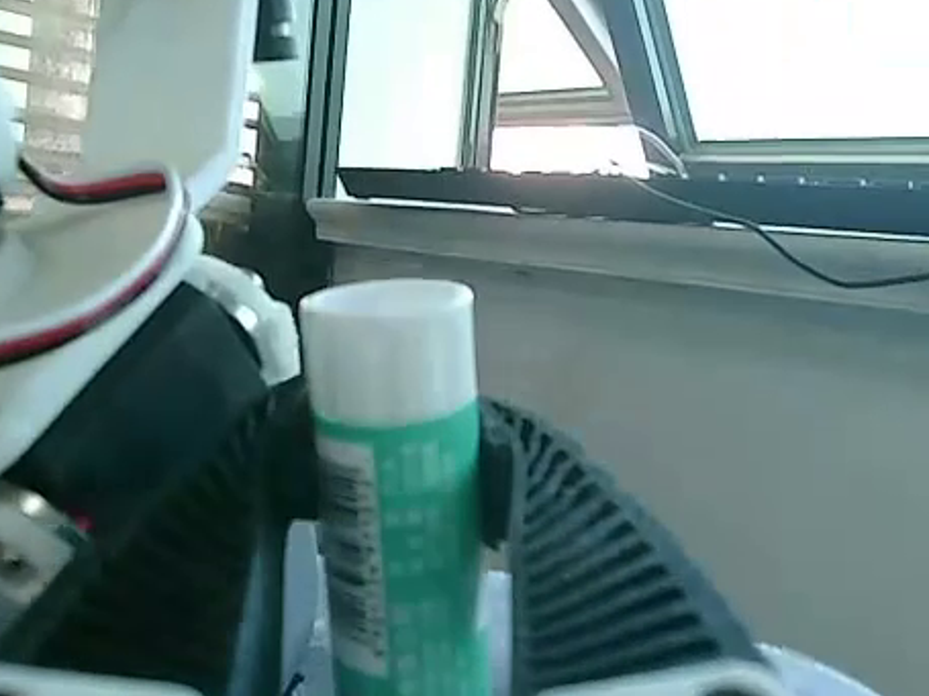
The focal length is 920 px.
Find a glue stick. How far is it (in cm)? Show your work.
Pixel: (388, 343)
Opposite edges: (320, 506), (477, 498)
Size in the image = √((477 − 320)² + (506 − 498)²) = 157 px
Physical size ≈ 1.9 cm
Depth = focal length × physical size ÷ size in the image = 920 × 1.9 ÷ 157 = 11.1 cm
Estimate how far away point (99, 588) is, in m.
0.09
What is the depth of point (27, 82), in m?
0.63
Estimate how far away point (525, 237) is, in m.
0.54
